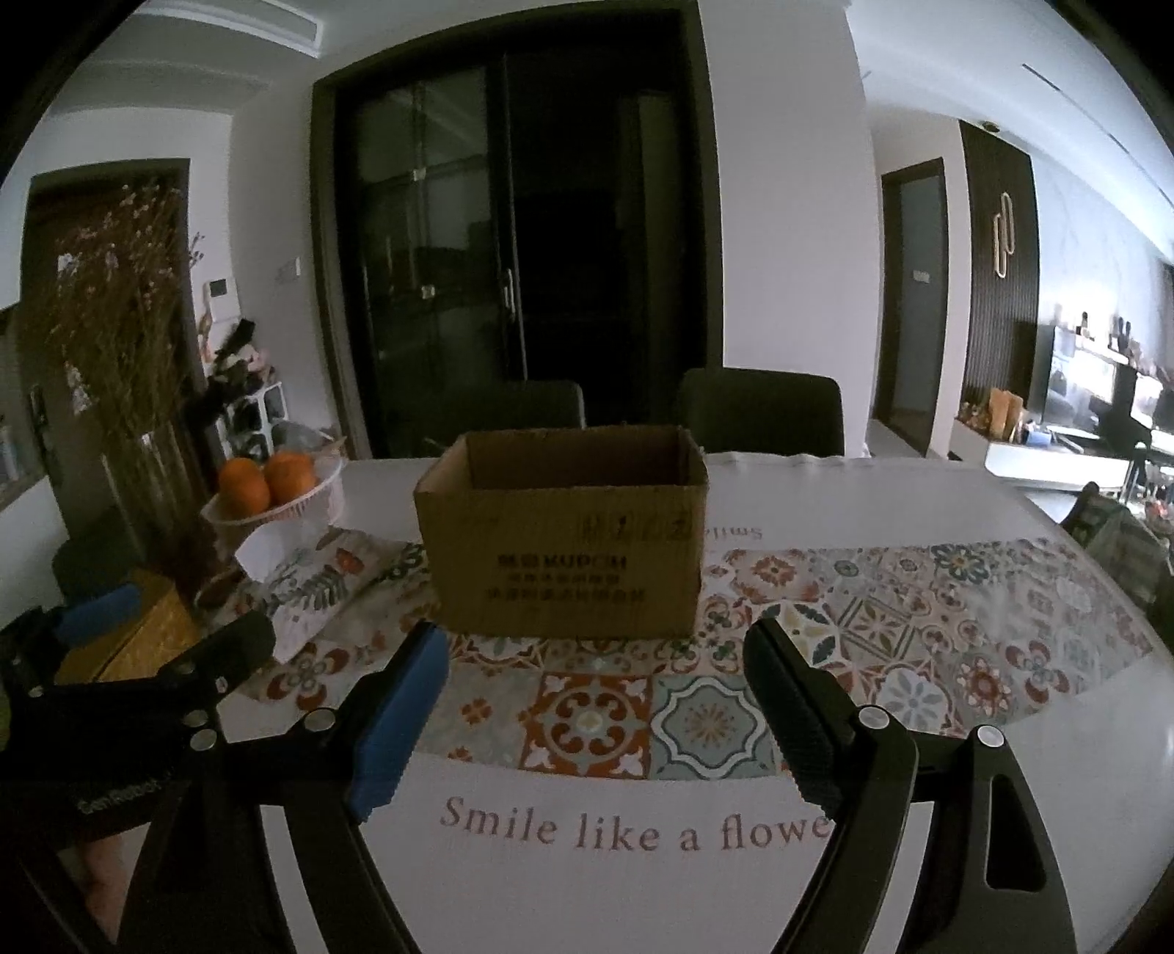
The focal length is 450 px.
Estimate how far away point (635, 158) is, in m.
1.314
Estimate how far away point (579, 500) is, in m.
0.328
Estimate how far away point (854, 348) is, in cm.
136.9
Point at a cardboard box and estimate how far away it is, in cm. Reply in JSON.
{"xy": [572, 534], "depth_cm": 34.2}
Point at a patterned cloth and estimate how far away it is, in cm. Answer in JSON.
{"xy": [955, 637], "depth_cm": 33.3}
